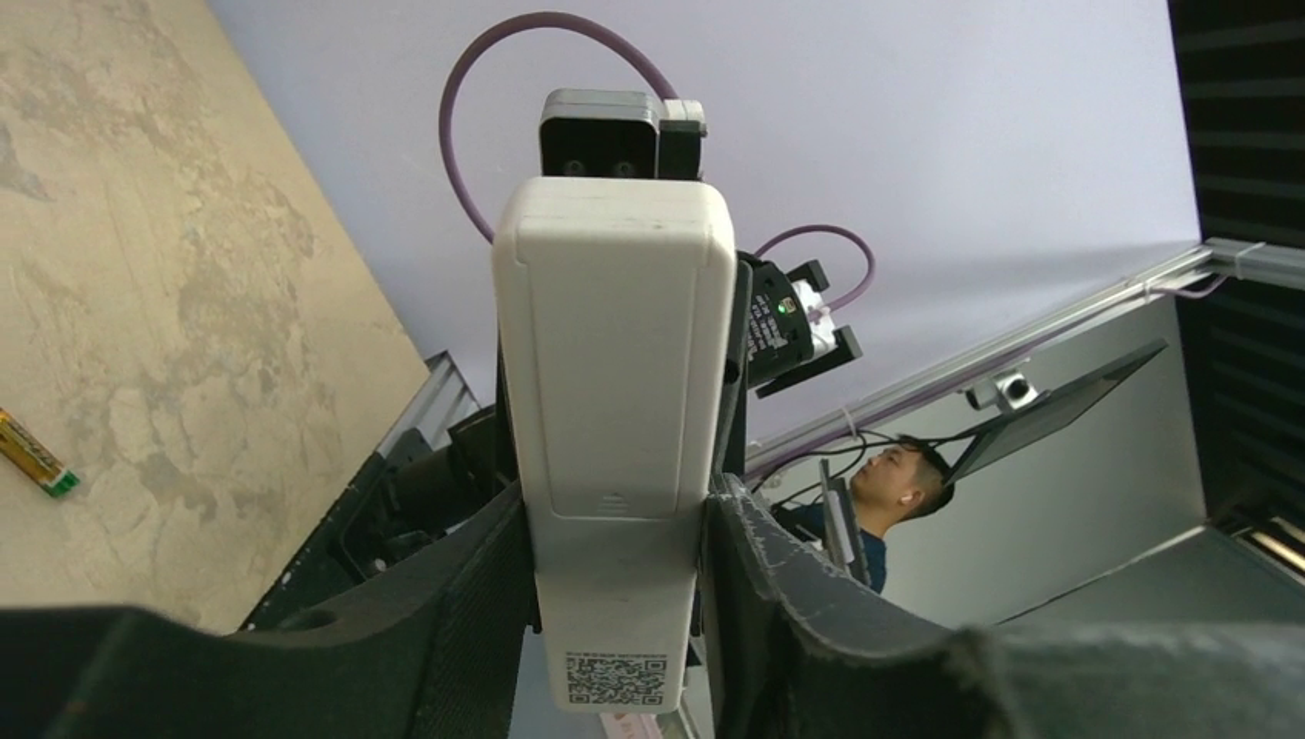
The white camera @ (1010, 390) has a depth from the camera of 83.2 centimeters.
